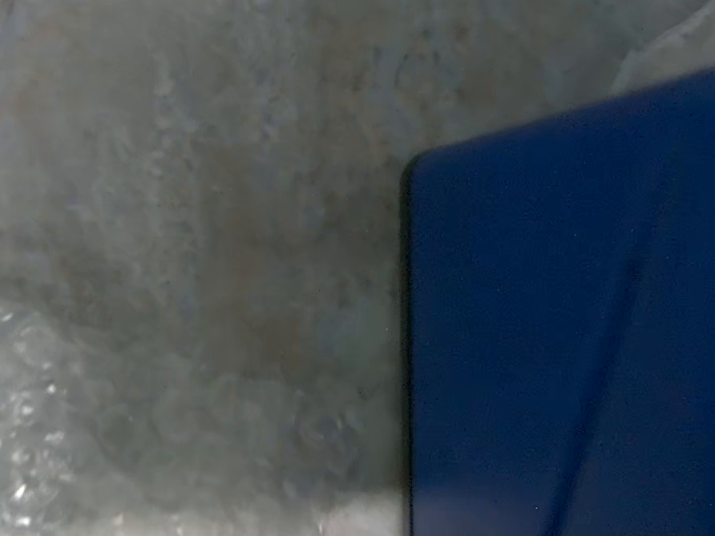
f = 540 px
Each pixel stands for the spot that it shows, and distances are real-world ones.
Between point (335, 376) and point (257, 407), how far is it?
0.7in
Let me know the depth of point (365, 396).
4.8in
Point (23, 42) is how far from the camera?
3.7in
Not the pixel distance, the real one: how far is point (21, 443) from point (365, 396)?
2.9in
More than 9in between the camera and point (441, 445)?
nope
